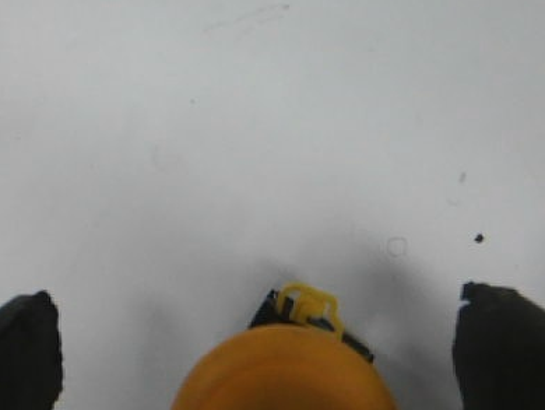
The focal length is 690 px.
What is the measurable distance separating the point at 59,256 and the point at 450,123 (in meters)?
0.112

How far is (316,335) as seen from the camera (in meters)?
0.114

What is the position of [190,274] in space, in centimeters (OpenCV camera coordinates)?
(-2.2, 1.9, 18.5)

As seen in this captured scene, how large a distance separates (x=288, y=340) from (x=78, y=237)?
9.4cm

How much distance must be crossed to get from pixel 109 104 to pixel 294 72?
5.2 centimetres

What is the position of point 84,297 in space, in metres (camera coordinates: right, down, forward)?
(-0.050, 0.025, 0.185)

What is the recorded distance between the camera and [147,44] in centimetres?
19.2

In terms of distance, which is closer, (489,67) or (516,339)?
(516,339)

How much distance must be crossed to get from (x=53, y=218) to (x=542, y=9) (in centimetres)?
14.6

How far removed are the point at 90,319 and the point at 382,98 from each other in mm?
99

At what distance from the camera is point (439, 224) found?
18.5 centimetres

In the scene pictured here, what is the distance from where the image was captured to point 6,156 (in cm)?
18.9

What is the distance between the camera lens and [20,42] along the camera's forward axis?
193 mm

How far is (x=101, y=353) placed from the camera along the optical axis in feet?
0.602

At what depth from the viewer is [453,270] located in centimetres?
18.4

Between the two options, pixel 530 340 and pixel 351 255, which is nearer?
pixel 530 340

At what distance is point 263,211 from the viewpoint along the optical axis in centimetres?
18.7

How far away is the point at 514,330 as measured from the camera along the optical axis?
9.7 cm

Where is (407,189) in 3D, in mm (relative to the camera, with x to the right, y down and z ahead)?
(36, -4, 186)

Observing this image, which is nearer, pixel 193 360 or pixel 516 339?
pixel 516 339

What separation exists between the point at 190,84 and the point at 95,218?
0.148 feet
